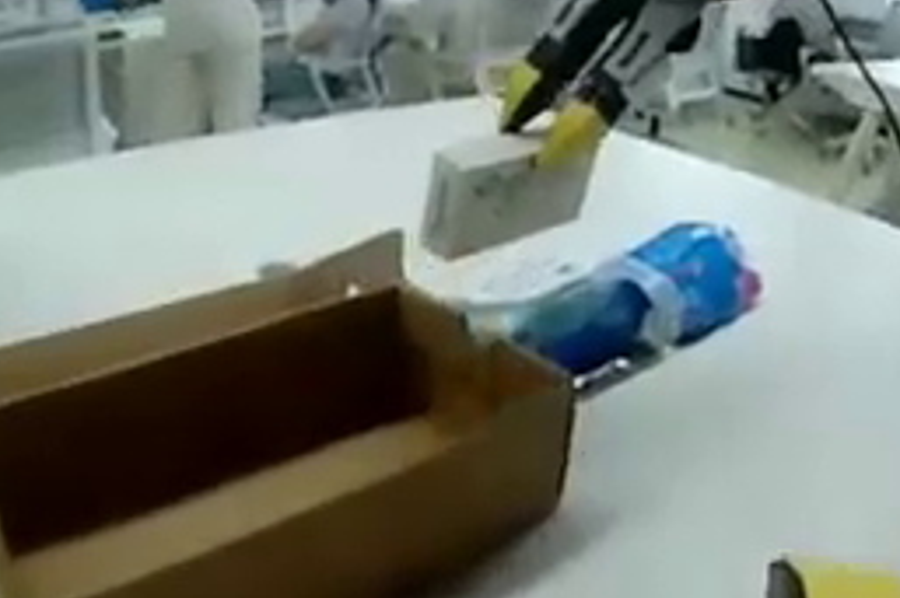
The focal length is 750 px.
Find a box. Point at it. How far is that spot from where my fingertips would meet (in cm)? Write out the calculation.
Where the fingertips would meet: pixel (348, 543), depth ≈ 12.4 cm
Box: pixel (495, 194), depth ≈ 40.9 cm
Ahead = object depth - fingertip depth = 40.9 - 12.4 = 28.5 cm
Right of the fingertips ≈ 7.6 cm
Down from the fingertips ≈ -8.6 cm
Total distance = √(ahead² + right² + down²) = √(28.5² + 7.6² + (-8.6)²) = 30.7 cm
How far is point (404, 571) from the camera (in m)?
0.335
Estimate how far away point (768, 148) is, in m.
3.812
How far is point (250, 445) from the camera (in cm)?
44.4
